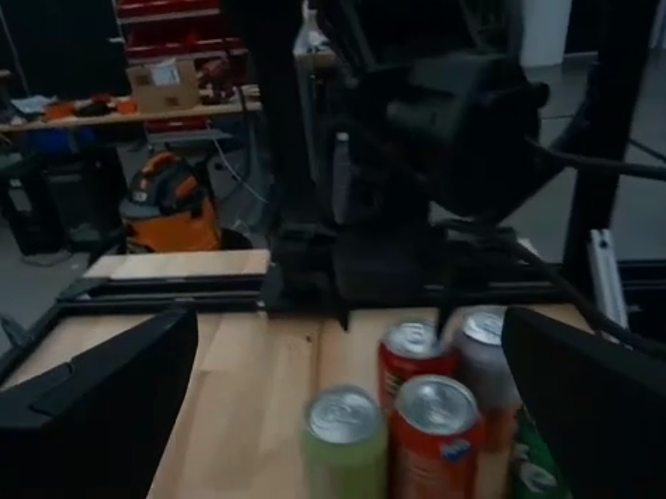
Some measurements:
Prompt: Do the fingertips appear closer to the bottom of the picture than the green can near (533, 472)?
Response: No.

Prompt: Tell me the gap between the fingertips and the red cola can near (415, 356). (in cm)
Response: Roughly 26.8cm.

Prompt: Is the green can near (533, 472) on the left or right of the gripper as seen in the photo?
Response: Right.

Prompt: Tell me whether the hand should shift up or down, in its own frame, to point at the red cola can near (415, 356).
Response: Down.

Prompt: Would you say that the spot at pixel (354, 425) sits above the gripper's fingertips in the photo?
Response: No.

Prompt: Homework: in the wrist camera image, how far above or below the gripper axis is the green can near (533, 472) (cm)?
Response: Down by 18.7cm.

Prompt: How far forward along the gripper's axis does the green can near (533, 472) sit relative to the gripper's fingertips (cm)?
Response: Roughly 13.6cm.

